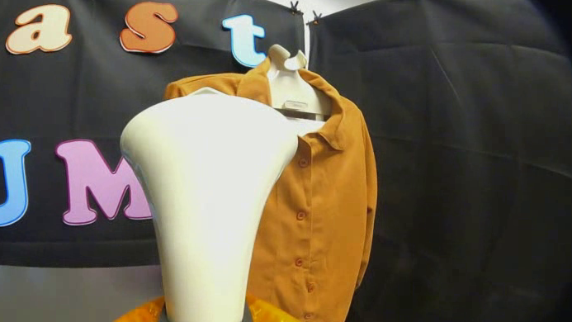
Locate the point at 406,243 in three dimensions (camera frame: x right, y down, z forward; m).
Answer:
(0.458, 0.318, 0.871)

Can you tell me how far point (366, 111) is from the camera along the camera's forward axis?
1.10 m

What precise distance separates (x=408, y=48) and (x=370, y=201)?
793mm

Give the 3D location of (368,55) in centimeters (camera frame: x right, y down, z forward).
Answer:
(39.7, -52.5, 108.2)

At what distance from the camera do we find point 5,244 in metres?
0.45

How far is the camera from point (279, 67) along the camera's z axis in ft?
1.51

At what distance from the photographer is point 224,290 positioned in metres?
0.09

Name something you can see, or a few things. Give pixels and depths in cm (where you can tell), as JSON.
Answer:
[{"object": "black cloth wall", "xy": [466, 146]}, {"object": "pale hanger", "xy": [291, 89]}, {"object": "garment steamer", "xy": [205, 203], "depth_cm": 9.6}]

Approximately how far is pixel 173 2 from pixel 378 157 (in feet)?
3.37

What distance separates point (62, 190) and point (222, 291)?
81.3 cm

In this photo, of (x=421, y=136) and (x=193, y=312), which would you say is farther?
(x=421, y=136)

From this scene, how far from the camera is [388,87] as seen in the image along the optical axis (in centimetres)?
101.3

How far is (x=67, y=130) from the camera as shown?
603 millimetres

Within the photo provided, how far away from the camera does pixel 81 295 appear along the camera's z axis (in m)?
0.29

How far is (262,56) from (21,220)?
1155 millimetres

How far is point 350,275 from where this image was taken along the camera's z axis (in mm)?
490

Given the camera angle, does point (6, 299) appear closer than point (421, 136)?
Yes

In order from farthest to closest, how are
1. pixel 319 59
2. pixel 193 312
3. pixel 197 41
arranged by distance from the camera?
pixel 319 59
pixel 197 41
pixel 193 312
